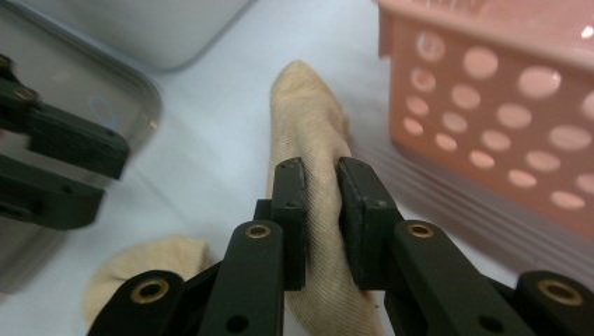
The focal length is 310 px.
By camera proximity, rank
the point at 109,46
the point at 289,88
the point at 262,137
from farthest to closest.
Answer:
the point at 109,46, the point at 262,137, the point at 289,88

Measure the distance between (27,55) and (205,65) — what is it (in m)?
0.17

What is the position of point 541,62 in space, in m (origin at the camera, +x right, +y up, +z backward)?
(0.059, 0.025, -0.072)

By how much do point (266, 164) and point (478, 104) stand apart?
10.3 cm

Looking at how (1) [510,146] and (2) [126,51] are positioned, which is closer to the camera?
(1) [510,146]

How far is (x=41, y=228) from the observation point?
0.17 m

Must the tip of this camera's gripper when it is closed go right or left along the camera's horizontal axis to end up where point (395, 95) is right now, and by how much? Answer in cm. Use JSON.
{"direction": "right", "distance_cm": 3.2}

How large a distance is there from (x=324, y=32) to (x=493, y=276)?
0.551 ft

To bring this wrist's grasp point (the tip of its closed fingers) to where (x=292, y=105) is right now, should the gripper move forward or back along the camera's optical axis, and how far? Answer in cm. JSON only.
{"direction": "forward", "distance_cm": 2.7}

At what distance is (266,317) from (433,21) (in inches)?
3.20

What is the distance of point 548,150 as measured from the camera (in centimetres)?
9.5

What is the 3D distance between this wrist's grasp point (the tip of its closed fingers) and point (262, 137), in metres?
0.07

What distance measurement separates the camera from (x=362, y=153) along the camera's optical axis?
158 mm

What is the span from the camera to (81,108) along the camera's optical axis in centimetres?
21.2

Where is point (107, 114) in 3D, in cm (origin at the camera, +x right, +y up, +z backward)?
(-12.7, 3.6, -20.4)

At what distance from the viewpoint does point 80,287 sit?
0.510ft

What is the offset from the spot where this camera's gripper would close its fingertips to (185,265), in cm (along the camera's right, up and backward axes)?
(-5.2, -3.1, -0.5)

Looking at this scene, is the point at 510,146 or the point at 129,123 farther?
the point at 129,123

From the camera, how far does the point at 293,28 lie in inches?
8.29

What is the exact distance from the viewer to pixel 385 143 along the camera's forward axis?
157 mm

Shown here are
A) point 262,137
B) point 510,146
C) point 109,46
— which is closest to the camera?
point 510,146

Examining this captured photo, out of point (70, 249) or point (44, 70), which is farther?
point (44, 70)

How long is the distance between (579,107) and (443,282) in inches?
2.46

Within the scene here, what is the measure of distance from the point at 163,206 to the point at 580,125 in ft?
0.58

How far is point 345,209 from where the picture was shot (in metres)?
0.09

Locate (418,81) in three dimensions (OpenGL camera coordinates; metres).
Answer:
(0.044, 0.031, -0.108)

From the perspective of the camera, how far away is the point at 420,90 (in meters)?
0.11
